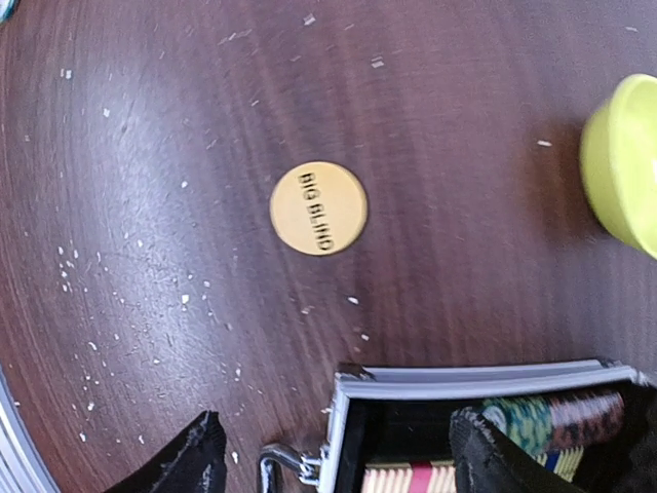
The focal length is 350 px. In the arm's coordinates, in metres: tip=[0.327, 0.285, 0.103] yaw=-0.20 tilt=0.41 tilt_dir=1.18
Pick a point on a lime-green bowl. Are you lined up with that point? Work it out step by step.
Lime-green bowl: at (619, 139)
Spot straight below the gripper: (324, 344)
Offset right in the picture ≈ 0.151 m
Offset up in the picture ≈ 0.105 m
Picture right, in the arm's axes = (cos(yaw), sin(yaw)) = (cos(-0.20), sin(-0.20)) = (0.980, -0.199)
Picture up, in the arm's axes = (-sin(yaw), cos(yaw)) = (0.199, 0.980)
Move = offset right × picture right + offset up × picture up = 0.151 × (0.980, -0.199) + 0.105 × (0.199, 0.980) = (0.169, 0.073) m
New position = tip + move = (0.327, 0.285) + (0.169, 0.073) = (0.496, 0.358) m
Length of the move = √(0.169² + 0.073²) = 0.184 m
Lined up (within 0.02 m)? 0.184 ≥ 0.02, so no
